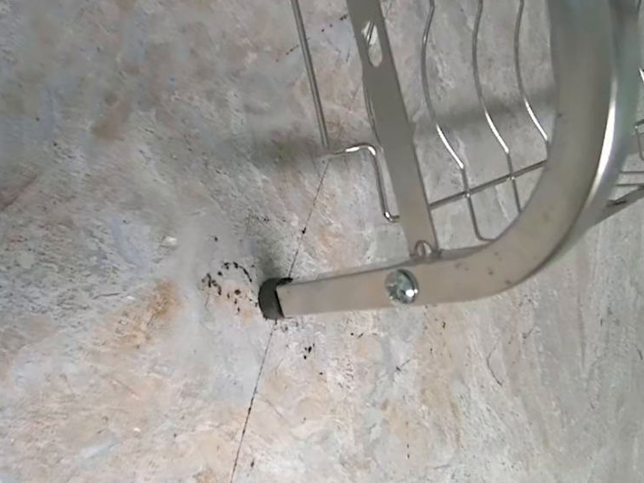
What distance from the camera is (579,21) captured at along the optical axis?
0.11 m

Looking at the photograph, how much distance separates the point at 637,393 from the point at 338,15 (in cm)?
33.3

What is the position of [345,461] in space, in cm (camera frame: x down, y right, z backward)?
(9.0, 1.0, -24.9)

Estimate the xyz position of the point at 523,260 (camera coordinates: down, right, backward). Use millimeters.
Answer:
(5, 46, -133)

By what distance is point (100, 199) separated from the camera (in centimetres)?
19.7

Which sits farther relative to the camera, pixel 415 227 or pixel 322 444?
pixel 322 444

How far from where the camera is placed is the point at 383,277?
17.3 centimetres

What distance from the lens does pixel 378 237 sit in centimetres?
27.4

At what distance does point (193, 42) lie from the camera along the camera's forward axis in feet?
0.73

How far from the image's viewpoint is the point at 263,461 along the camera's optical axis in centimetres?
22.4

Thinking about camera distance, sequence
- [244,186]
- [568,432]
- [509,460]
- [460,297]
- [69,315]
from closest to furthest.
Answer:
1. [460,297]
2. [69,315]
3. [244,186]
4. [509,460]
5. [568,432]

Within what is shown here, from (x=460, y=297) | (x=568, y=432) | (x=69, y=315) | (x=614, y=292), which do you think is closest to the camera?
(x=460, y=297)

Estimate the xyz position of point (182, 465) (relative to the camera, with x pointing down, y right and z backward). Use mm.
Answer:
(75, -49, -204)

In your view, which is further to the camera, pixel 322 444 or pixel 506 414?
pixel 506 414

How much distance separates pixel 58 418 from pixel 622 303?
1.247ft

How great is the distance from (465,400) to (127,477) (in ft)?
0.58

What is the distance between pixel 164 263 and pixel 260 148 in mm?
61

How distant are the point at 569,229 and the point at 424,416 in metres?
0.18

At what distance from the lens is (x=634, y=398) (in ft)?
1.36

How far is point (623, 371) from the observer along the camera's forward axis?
0.41 meters

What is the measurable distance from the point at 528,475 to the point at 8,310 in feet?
0.93

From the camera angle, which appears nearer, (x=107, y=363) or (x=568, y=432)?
(x=107, y=363)

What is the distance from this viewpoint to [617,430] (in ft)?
1.29
